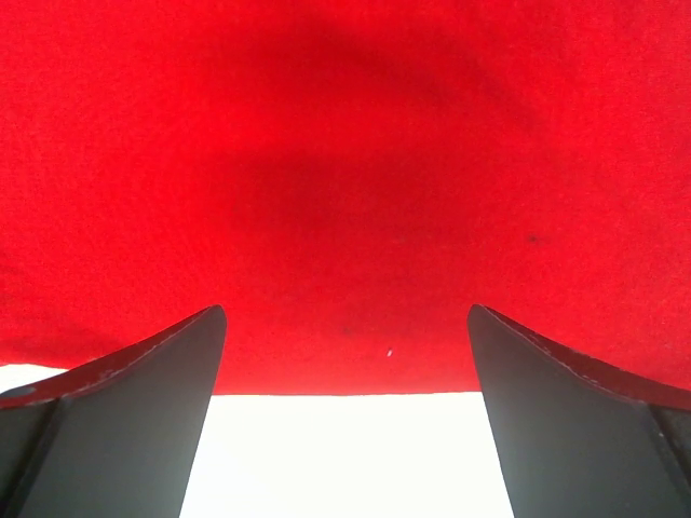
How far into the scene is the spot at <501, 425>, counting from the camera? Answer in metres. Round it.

0.12

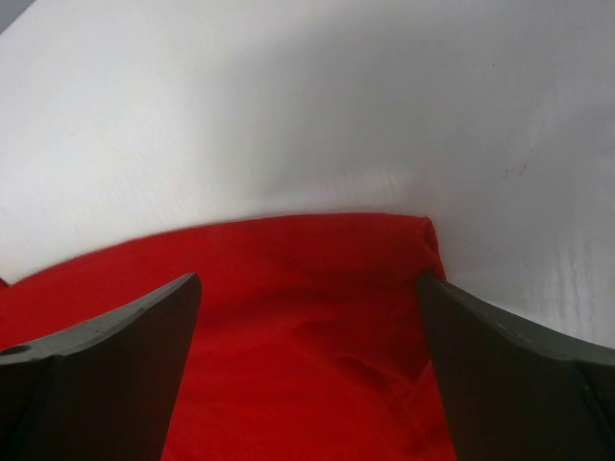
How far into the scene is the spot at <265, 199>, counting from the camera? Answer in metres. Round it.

0.18

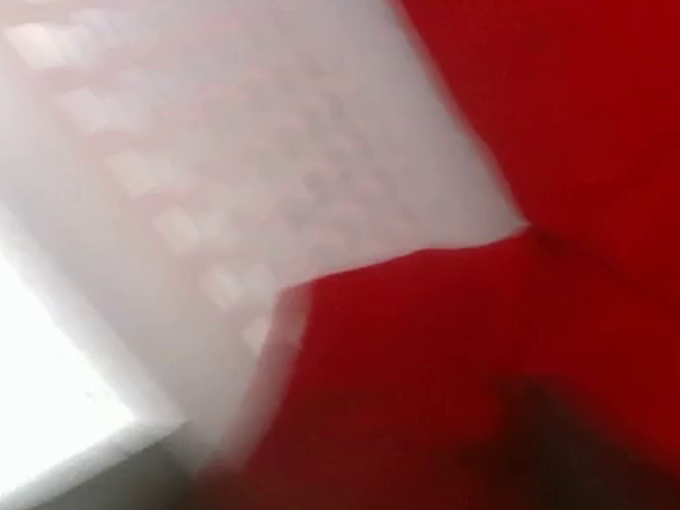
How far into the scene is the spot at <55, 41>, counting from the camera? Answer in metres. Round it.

0.20

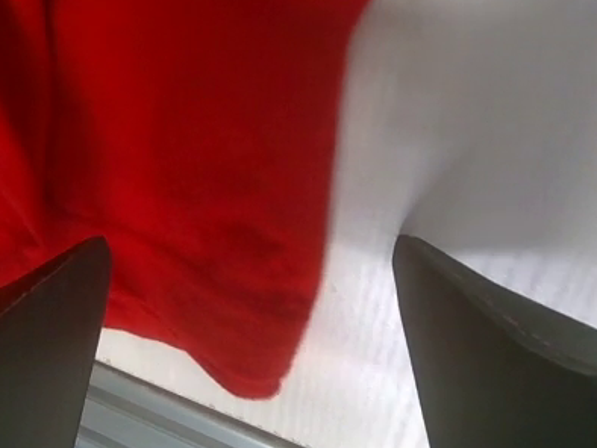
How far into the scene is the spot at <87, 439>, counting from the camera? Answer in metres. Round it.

0.26

